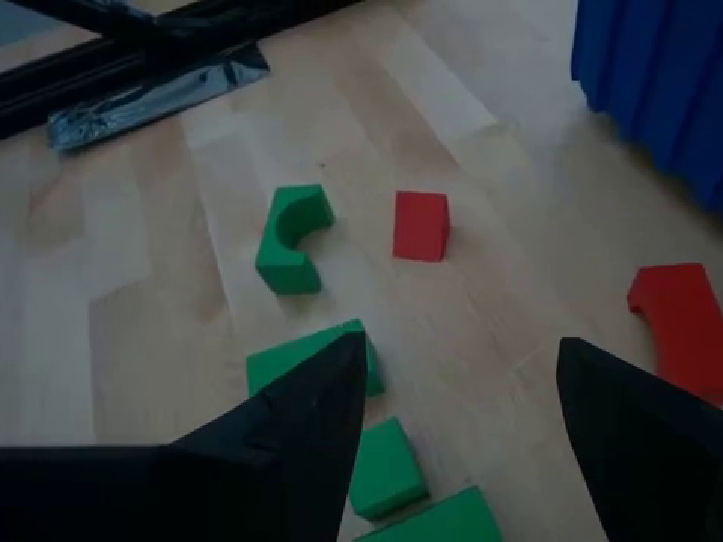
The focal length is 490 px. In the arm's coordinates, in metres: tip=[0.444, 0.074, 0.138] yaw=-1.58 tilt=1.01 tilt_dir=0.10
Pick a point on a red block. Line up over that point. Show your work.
Red block: at (671, 292)
Where the gripper would land: (493, 495)
Gap right in the image ≈ 0.092 m
Gap up in the image ≈ 0.079 m
Image right, in the arm's axes = (cos(yaw), sin(yaw)) = (cos(-1.58), sin(-1.58)) = (-0.009, -1.000)
Image up, in the arm's axes = (-sin(yaw), cos(yaw)) = (1.000, -0.009)
Move = gap right × image right + gap up × image up = 0.092 × (-0.009, -1.000) + 0.079 × (1.000, -0.009) = (0.078, -0.093) m
New position = tip + move = (0.444, 0.074) + (0.078, -0.093) = (0.522, -0.019) m
Distance to move = √(0.078² + (-0.093)²) = 0.121 m
Lined up to begin with (within 0.02 m)? 0.121 ≥ 0.02, so no
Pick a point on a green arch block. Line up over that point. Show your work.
Green arch block: at (298, 213)
Where the gripper would land: (493, 495)
Gap right in the image ≈ -0.101 m
Gap up in the image ≈ 0.159 m
Image right, in the arm's axes = (cos(yaw), sin(yaw)) = (cos(-1.58), sin(-1.58)) = (-0.009, -1.000)
Image up, in the arm's axes = (-sin(yaw), cos(yaw)) = (1.000, -0.009)
Move = gap right × image right + gap up × image up = -0.101 × (-0.009, -1.000) + 0.159 × (1.000, -0.009) = (0.160, 0.100) m
New position = tip + move = (0.444, 0.074) + (0.160, 0.100) = (0.604, 0.174) m
Distance to move = √(0.160² + 0.100²) = 0.189 m
Lined up to begin with (within 0.02 m)? 0.189 ≥ 0.02, so no
